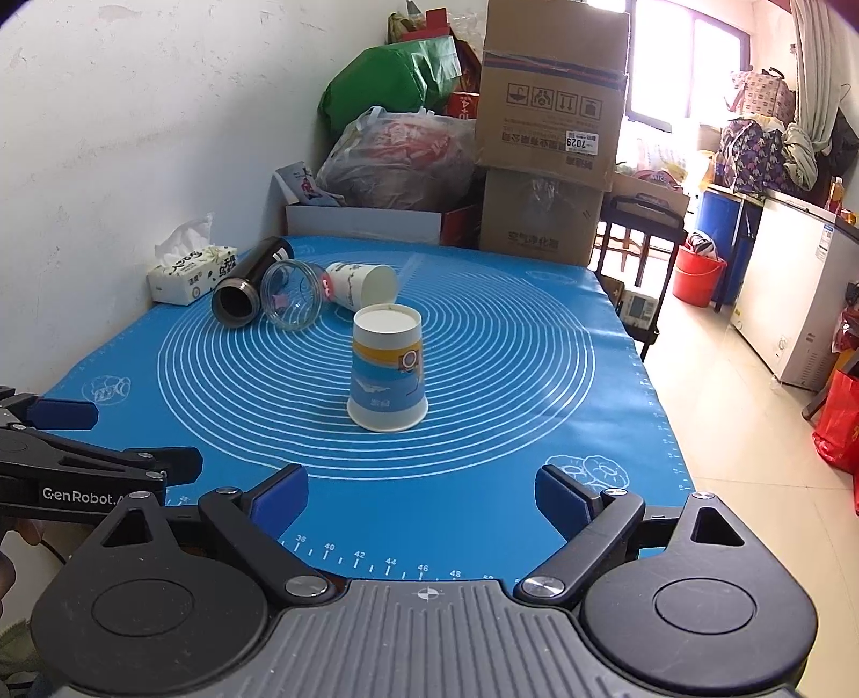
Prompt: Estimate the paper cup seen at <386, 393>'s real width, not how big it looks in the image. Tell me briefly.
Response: Just about 54 mm.

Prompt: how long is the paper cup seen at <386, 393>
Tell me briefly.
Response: Around 104 mm long.

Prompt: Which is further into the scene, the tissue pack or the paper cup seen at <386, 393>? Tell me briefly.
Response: That would be the tissue pack.

